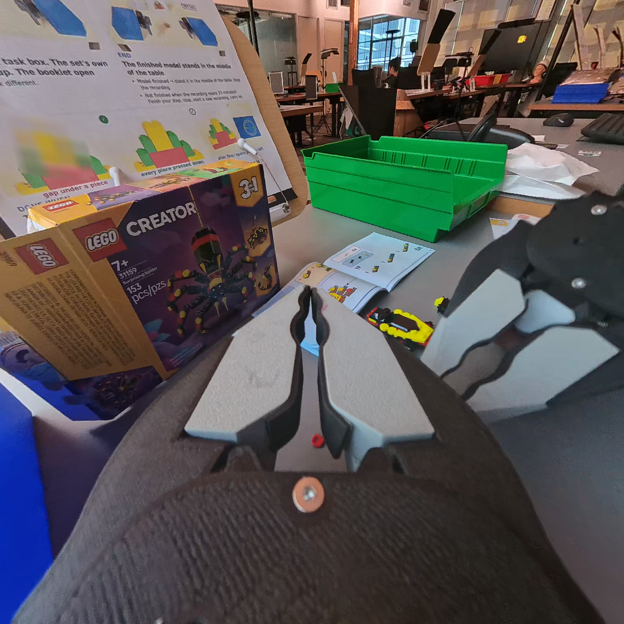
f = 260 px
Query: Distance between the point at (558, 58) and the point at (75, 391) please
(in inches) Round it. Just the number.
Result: 275
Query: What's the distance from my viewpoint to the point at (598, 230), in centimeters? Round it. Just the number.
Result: 14
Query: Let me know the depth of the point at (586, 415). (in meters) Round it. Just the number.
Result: 0.19
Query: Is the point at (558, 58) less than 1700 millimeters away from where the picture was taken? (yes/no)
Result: No.
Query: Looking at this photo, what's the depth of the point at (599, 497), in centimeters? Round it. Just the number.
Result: 15
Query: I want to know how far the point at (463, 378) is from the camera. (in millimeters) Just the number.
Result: 217
